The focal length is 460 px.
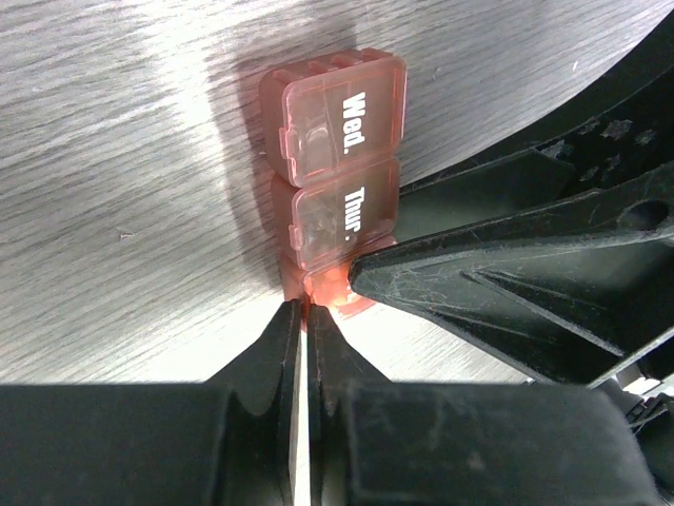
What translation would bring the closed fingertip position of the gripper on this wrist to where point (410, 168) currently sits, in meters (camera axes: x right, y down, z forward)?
(0.041, -0.052, 0.032)

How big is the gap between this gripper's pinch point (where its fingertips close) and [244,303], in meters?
0.024

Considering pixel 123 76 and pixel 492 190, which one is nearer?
pixel 123 76

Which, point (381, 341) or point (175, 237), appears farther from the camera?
point (381, 341)

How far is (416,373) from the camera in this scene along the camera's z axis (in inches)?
10.85

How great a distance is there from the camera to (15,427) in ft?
0.099

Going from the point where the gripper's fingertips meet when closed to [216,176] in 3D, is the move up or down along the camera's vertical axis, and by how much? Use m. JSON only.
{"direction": "up", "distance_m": 0.041}

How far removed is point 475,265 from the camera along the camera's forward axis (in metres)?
0.133

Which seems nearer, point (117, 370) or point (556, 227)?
point (556, 227)

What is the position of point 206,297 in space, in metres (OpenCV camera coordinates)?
(-0.044, 0.015, 0.149)

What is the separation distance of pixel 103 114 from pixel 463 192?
11.2 centimetres

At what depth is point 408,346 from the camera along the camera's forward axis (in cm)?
25.2

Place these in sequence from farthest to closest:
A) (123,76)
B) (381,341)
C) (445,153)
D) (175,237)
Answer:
(381,341)
(445,153)
(175,237)
(123,76)

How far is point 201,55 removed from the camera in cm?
11.1

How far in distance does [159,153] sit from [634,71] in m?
0.136

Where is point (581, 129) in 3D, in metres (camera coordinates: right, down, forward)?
(0.073, -0.037, 0.140)

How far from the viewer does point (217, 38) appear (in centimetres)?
11.2

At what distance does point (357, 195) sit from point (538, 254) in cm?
5.2

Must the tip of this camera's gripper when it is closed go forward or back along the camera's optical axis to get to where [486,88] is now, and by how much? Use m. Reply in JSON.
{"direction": "forward", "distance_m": 0.037}

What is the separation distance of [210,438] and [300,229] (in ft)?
0.325

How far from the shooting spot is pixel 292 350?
10.1cm

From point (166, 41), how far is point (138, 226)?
0.048m

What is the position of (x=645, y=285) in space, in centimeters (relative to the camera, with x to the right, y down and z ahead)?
(8.5, 0.9, 13.1)

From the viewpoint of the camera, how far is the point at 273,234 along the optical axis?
154 mm

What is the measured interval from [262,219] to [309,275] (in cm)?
2.5

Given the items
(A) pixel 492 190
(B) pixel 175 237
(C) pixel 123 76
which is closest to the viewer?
(C) pixel 123 76

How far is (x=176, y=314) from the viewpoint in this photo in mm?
145
